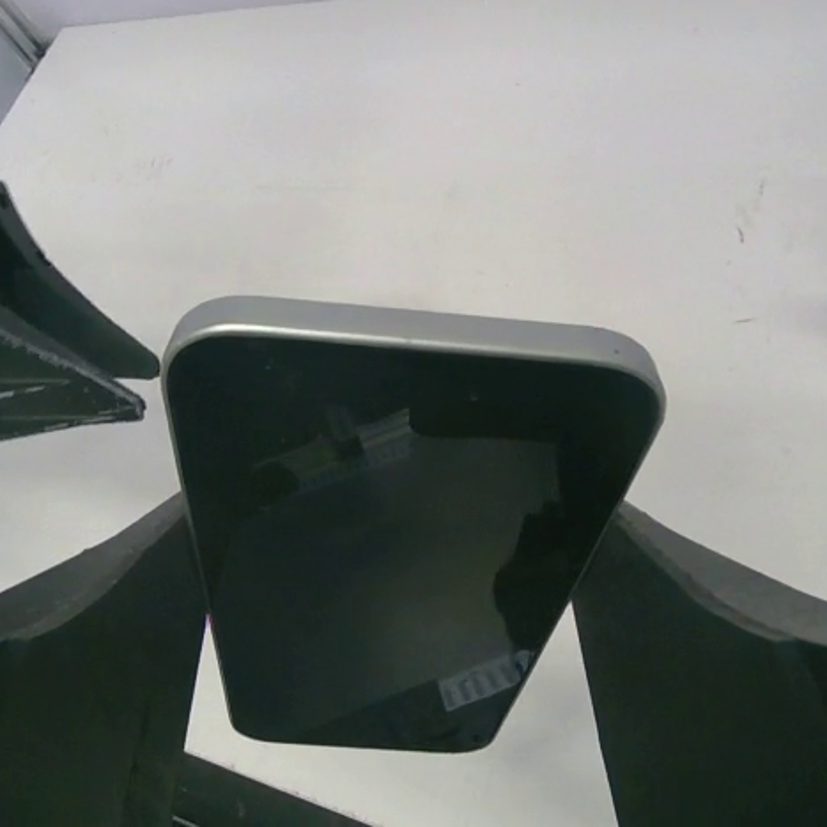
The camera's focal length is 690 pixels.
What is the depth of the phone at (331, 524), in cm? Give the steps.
Actual size: about 6.9 cm
Endpoints: (190, 512), (594, 548)
Apparent size = sqrt((594 - 190)^2 + (548 - 512)^2) = 406 px
Distance = focal length * actual size / apparent size = 690 * 6.9 / 406 = 11.7 cm
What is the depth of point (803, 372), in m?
0.417
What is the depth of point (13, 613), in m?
0.080
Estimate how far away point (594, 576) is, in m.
0.122
